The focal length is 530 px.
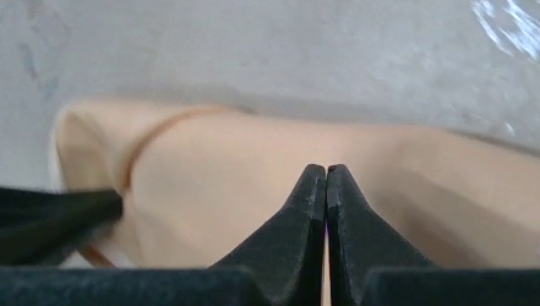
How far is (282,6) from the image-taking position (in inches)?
8.05

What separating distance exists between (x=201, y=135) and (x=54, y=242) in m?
0.088

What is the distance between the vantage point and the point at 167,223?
235mm

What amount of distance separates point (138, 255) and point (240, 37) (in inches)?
4.57

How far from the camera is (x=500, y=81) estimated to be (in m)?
0.142

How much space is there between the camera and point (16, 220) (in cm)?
25.1

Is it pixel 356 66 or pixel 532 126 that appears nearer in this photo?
pixel 532 126

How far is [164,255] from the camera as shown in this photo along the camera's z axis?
241mm

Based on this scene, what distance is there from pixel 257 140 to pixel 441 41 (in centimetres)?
7.3

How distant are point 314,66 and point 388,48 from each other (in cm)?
3.3

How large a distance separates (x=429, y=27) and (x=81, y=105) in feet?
0.591

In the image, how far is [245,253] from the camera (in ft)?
0.285

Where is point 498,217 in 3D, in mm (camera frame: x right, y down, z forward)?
(53, 15, 118)

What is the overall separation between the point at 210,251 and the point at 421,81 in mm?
106

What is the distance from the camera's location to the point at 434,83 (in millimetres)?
158

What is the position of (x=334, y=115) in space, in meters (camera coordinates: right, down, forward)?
(0.023, -0.013, 0.187)

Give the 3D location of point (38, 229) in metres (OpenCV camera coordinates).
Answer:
(-0.097, 0.032, 0.240)

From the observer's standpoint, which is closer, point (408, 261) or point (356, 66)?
point (408, 261)

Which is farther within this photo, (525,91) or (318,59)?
(318,59)

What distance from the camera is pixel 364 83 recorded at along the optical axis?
0.177 m

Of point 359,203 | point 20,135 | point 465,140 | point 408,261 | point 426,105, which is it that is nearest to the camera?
point 408,261

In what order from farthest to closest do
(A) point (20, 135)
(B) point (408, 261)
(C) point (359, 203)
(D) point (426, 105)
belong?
(A) point (20, 135), (D) point (426, 105), (C) point (359, 203), (B) point (408, 261)

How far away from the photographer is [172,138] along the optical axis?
8.80 inches
